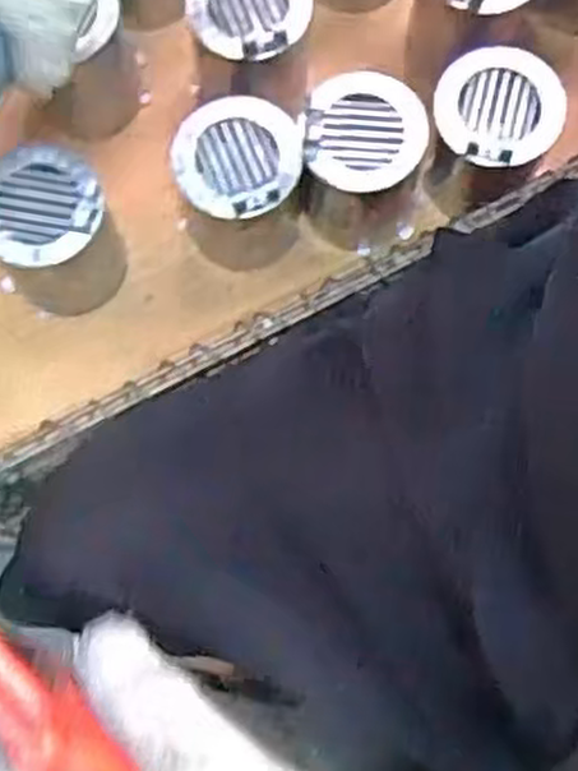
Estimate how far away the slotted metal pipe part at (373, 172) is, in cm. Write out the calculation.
Edges: (365, 69), (365, 253)
Actual size: about 13.7 cm
Apparent size = 253 - 69 = 184 px
Focal length: about 940 px
Depth = focal length * actual size / apparent size = 940 * 13.7 / 184 = 70.0 cm
